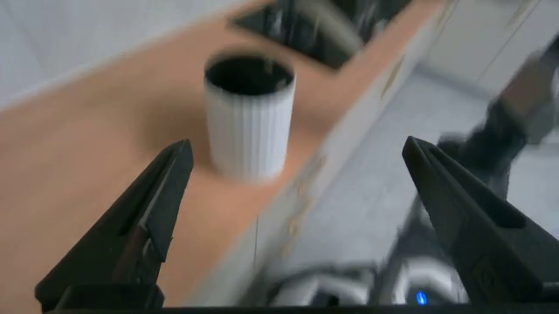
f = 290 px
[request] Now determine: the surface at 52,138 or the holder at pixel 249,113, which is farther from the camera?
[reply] The surface at 52,138 lies farther out.
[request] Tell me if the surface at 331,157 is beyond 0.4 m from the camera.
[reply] Yep.
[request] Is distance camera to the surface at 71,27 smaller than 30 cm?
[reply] Nope.
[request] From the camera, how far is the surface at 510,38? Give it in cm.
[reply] Maybe 140.6 cm.
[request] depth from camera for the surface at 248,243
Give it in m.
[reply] I'd say 0.520 m.
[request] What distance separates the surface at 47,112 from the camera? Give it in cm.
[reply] Close to 64.8 cm.
